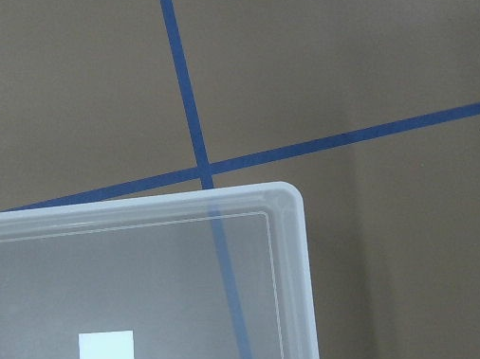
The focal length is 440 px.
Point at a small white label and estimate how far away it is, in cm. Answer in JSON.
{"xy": [104, 351], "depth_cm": 36.5}
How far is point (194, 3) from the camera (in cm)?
38.0
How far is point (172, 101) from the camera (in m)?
0.376
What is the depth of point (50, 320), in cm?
36.6
